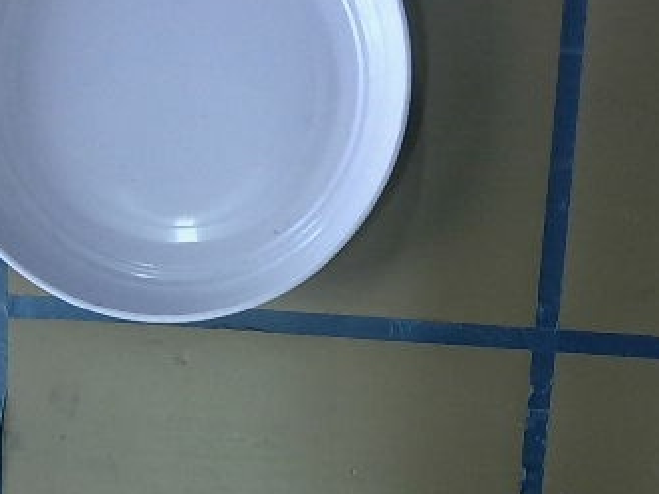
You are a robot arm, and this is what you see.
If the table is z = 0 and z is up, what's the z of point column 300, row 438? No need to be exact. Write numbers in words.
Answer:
Zero millimetres
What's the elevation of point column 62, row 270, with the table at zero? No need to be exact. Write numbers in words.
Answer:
Seventeen millimetres
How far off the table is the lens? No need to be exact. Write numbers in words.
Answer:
Three hundred ninety-seven millimetres
